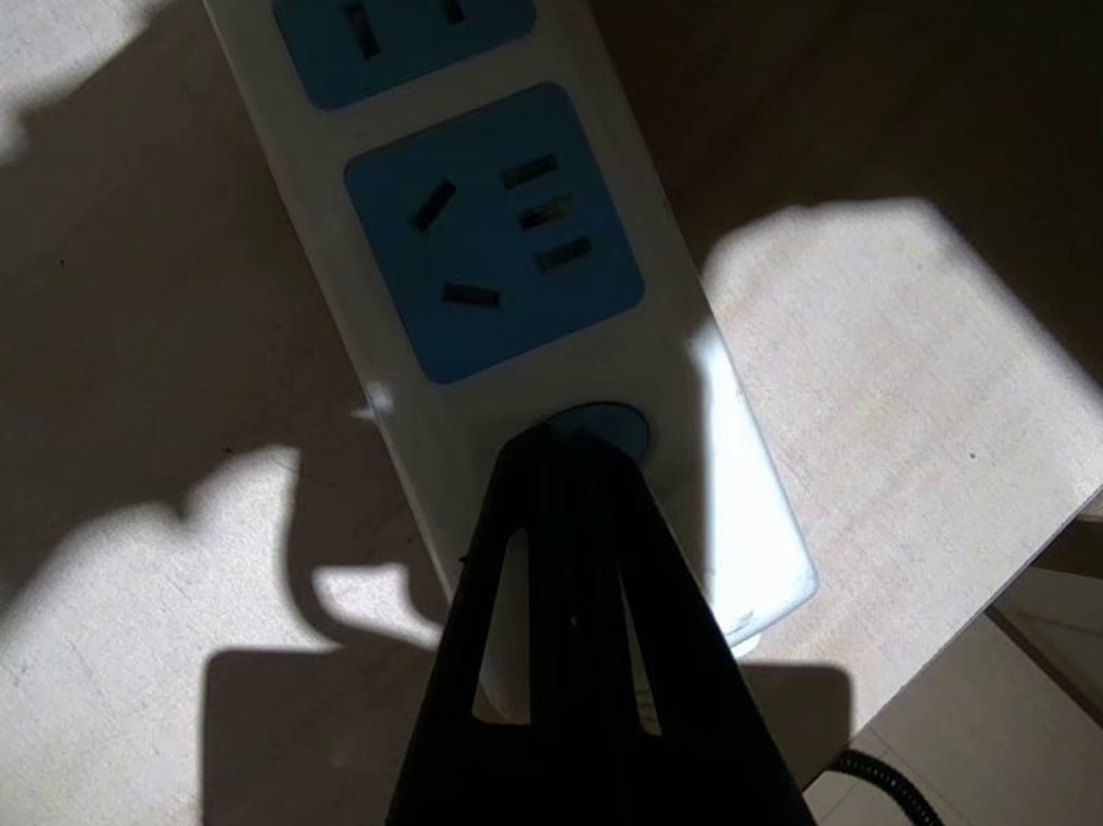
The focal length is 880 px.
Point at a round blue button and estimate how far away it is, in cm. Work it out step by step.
Position in the image: (614, 425)
Edge pixels: (566, 409), (650, 441)
Apparent size = √((650 − 566)² + (441 − 409)²) = 90 px
Actual size ≈ 1.3 cm
Distance from the camera = focal length × actual size ÷ apparent size = 880 × 1.3 ÷ 90 = 12.7 cm
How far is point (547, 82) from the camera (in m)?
0.119
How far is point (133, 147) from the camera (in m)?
0.164
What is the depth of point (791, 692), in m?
0.193
